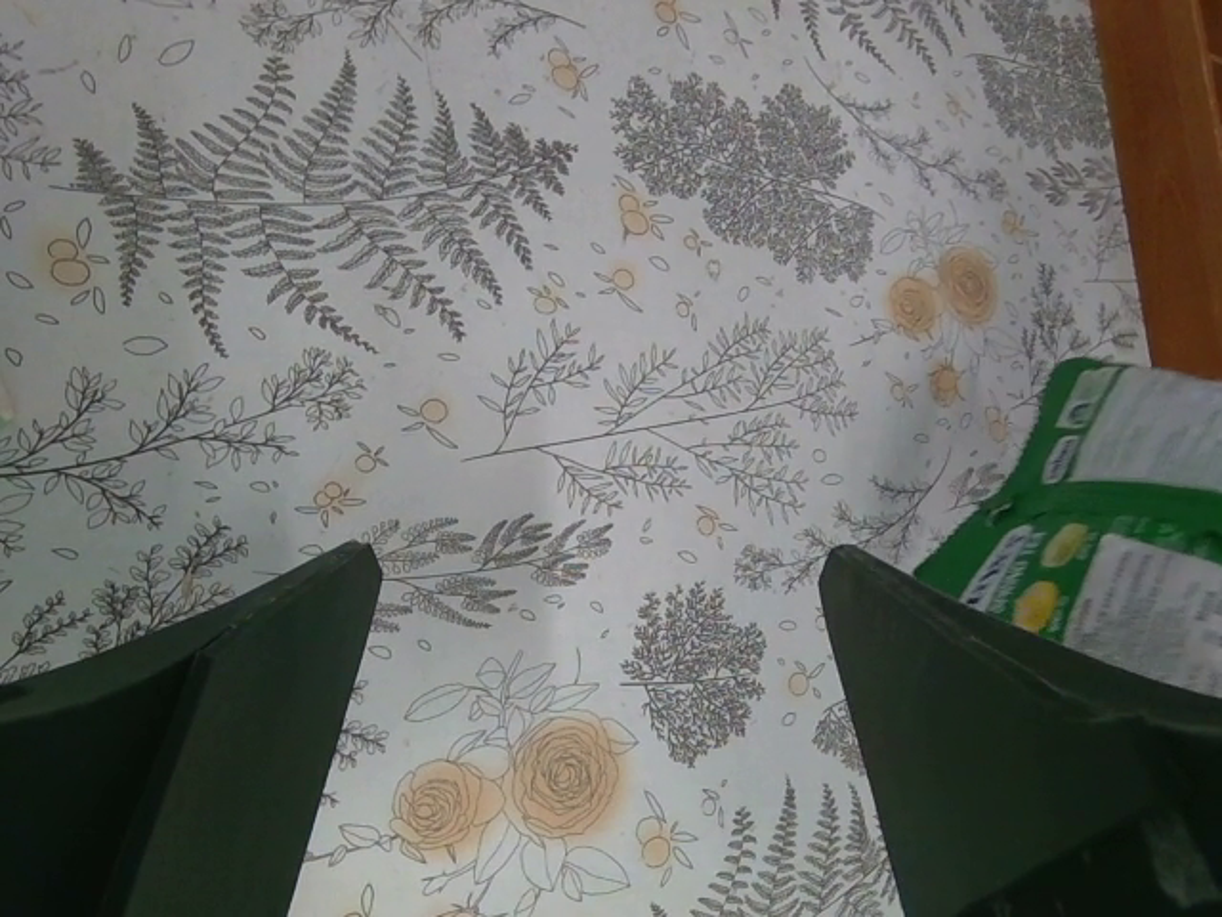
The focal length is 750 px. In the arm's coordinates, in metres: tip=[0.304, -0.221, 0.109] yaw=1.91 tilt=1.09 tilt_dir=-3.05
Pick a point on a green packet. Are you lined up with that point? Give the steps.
Green packet: at (1093, 553)
Spot straight below the gripper: (467, 572)
Gap right in the image ≈ 0.172 m
Gap up in the image ≈ 0.005 m
Image right, in the arm's axes = (cos(yaw), sin(yaw)) = (cos(1.91), sin(1.91)) = (-0.333, 0.943)
Image up, in the arm's axes = (-sin(yaw), cos(yaw)) = (-0.943, -0.333)
Move = gap right * image right + gap up * image up = 0.172 * (-0.333, 0.943) + 0.005 * (-0.943, -0.333) = (-0.062, 0.161) m
Target = tip + move = (0.304, -0.221) + (-0.062, 0.161) = (0.242, -0.060) m
Length of the move = sqrt((-0.062)^2 + 0.161^2) = 0.173 m
Lined up (within 0.02 m)? 0.173 >= 0.02, so no
